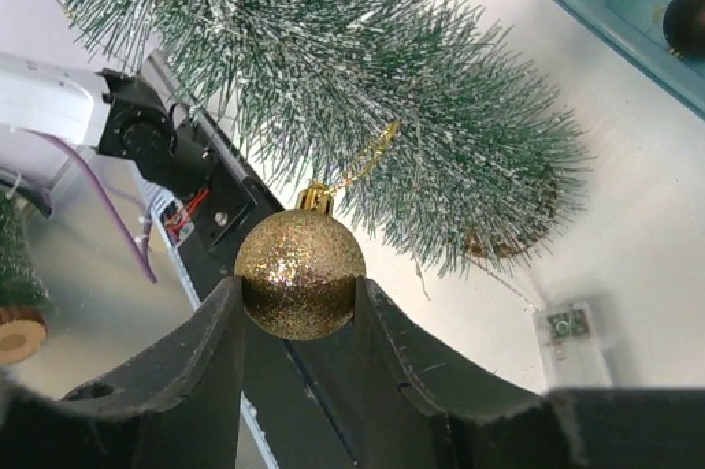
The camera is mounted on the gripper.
Question: If a tracker's offset is estimated x minus true x (rightward positive), and it put the estimate on the dark brown ball seen at [700, 25] when the truth was the gold glitter ball seen at [301, 260], is the offset negative or positive?
Answer: Positive

Question: Scanning the photo from top to bottom, do you reach the gold glitter ball seen at [301, 260] after the dark brown ball seen at [700, 25]?
Answer: Yes

Question: Does the dark brown ball seen at [700, 25] fall short of being as far from the camera as the gold glitter ball seen at [301, 260]?
Answer: No

Question: If the dark brown ball seen at [700, 25] is dragged toward the gold glitter ball seen at [301, 260], which side of the dark brown ball seen at [700, 25] trails, left or right?
Answer: Right

